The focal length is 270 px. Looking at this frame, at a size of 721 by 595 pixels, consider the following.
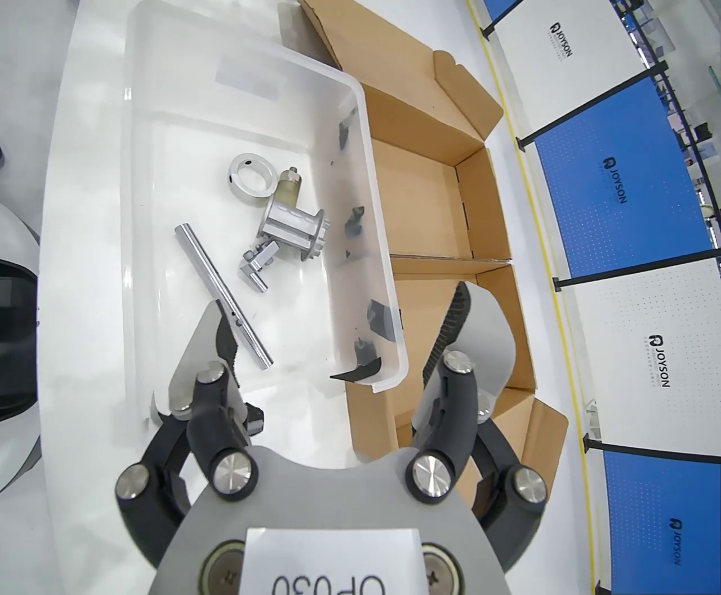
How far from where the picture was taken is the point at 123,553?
0.188 meters

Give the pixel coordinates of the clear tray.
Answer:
(379, 224)

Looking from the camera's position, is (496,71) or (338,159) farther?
(496,71)

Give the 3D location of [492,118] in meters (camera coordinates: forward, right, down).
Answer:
(0.460, 0.260, -0.304)

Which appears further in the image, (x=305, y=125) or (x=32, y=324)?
(x=305, y=125)

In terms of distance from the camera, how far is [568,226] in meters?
2.386

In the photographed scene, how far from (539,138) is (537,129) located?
0.315ft

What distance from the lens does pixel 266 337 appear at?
0.271 metres

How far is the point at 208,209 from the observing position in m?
0.262

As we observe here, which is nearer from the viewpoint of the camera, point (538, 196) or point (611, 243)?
point (611, 243)

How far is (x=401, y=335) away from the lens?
24.6cm

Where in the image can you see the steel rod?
(222, 293)

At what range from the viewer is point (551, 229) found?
2513 millimetres

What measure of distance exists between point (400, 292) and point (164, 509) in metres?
0.346

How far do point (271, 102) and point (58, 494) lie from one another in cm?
36.3

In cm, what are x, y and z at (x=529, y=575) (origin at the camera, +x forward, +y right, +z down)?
(154.0, 117.0, 176.8)

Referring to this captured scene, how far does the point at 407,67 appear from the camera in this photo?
0.463 m

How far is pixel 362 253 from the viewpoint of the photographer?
274 mm

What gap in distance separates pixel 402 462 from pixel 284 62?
0.985ft

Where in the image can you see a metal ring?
[251,177]

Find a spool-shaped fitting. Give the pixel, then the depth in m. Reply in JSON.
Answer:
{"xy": [293, 221], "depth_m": 0.270}
